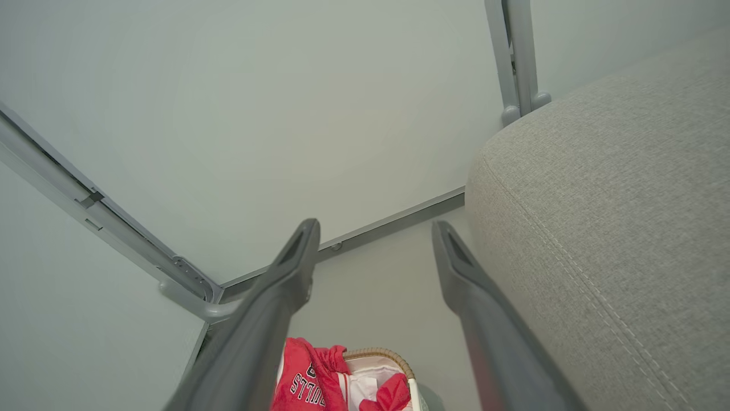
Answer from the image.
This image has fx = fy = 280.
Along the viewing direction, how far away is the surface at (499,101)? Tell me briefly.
Roughly 61.3cm.

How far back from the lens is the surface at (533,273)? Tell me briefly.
25.3cm, roughly.

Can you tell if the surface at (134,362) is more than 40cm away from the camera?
yep

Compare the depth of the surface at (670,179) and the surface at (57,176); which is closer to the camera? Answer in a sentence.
The surface at (670,179) is in front.

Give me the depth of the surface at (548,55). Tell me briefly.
Around 56.2cm.

